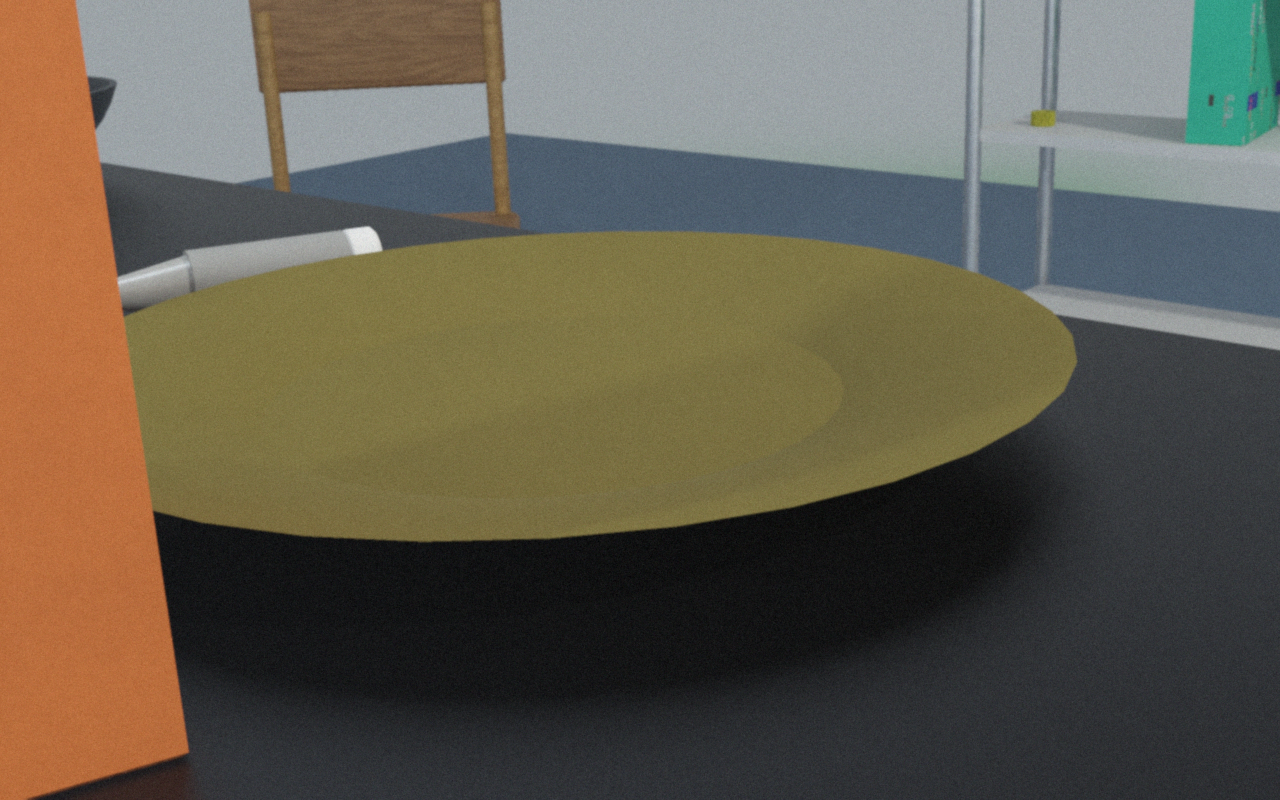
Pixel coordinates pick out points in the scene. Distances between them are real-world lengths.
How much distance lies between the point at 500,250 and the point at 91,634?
23.7 centimetres

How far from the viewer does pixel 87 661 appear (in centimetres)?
19.1

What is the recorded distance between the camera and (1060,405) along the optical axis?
31.9 cm

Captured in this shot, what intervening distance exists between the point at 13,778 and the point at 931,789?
0.366 ft

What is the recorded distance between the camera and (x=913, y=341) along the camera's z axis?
0.332m

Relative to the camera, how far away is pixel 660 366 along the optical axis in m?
0.343

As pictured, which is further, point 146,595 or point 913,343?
point 913,343

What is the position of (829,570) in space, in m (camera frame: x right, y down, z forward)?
(0.030, 0.027, 0.248)

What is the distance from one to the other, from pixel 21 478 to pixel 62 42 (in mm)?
50

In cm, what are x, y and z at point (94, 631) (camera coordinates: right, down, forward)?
(-6.7, 2.8, 19.1)

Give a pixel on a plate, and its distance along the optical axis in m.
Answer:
[576, 383], 0.334 m

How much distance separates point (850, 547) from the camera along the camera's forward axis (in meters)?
0.256

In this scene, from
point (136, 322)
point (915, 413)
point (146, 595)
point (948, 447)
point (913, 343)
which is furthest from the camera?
point (136, 322)

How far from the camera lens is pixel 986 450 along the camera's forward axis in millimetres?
296

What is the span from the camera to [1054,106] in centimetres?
198.6

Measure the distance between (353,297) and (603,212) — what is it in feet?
15.424

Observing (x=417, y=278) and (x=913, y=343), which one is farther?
(x=417, y=278)

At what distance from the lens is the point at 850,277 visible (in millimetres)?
377
